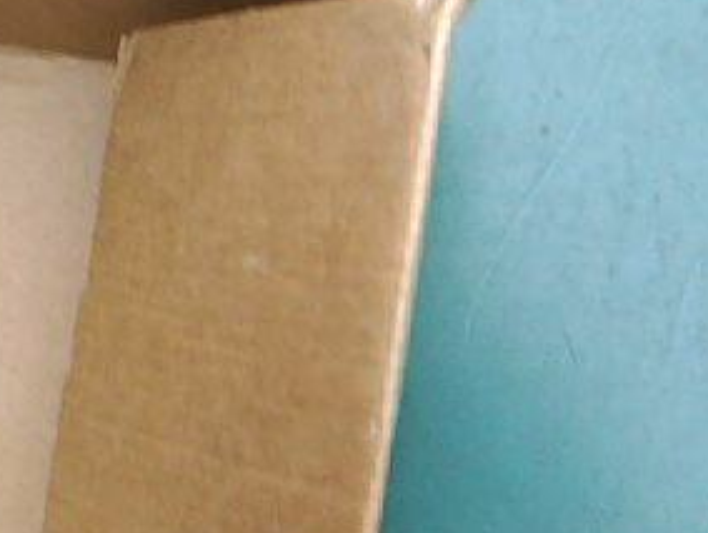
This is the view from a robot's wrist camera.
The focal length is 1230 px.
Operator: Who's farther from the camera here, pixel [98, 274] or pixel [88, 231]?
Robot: pixel [88, 231]
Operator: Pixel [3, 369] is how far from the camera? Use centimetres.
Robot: 30.9
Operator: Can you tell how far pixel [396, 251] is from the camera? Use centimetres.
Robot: 19.7
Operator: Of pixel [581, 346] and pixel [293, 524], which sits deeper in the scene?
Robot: pixel [581, 346]
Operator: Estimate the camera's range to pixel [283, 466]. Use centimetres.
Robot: 21.0
